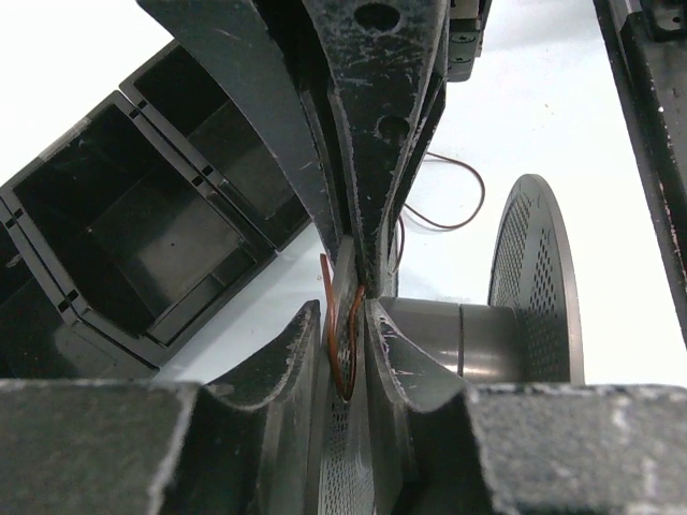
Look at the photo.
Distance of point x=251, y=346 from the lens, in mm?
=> The camera depth at point x=251, y=346 is 327 mm.
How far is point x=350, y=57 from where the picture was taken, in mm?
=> In this image, the depth of point x=350, y=57 is roughly 81 mm.
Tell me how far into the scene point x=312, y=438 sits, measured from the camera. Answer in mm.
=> Seen from the camera, point x=312, y=438 lies at a depth of 111 mm.
